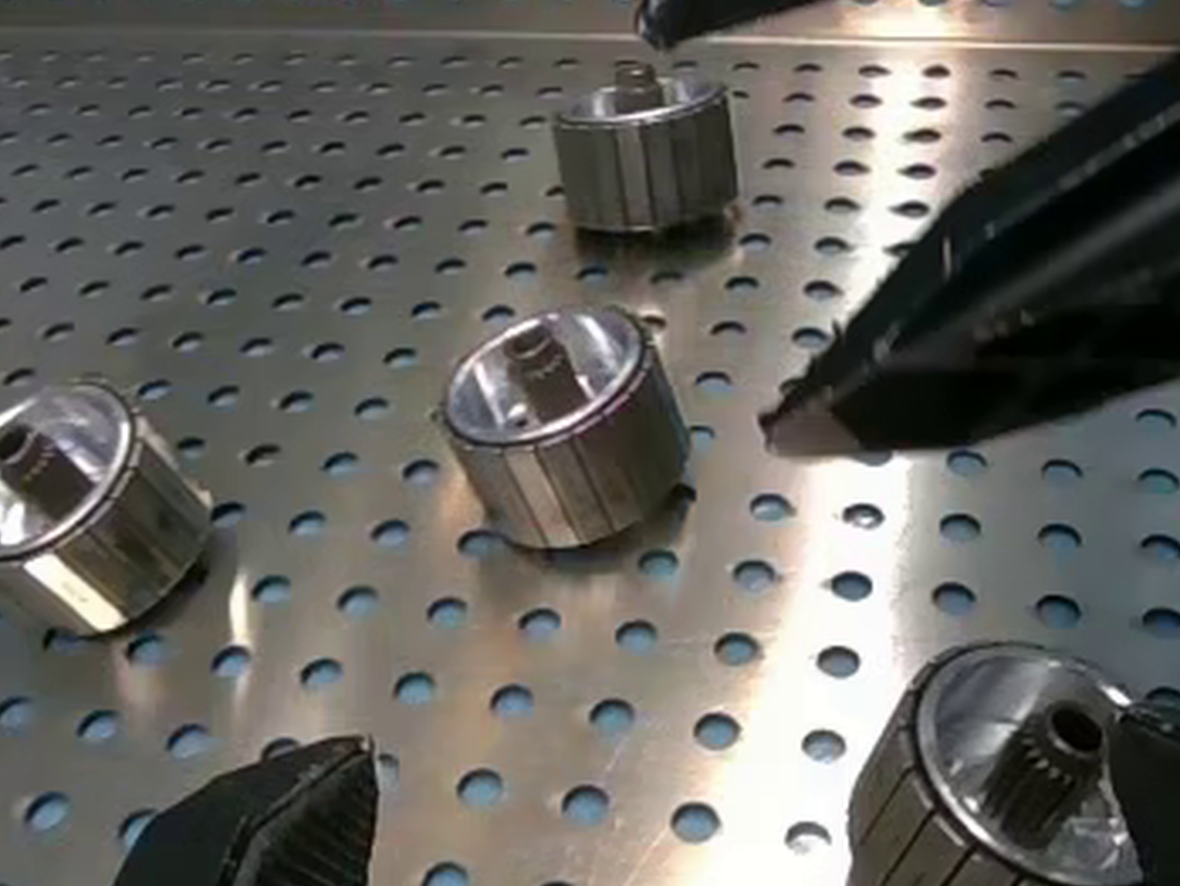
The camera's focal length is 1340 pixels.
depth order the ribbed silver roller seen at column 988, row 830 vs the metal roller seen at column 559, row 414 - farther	The metal roller
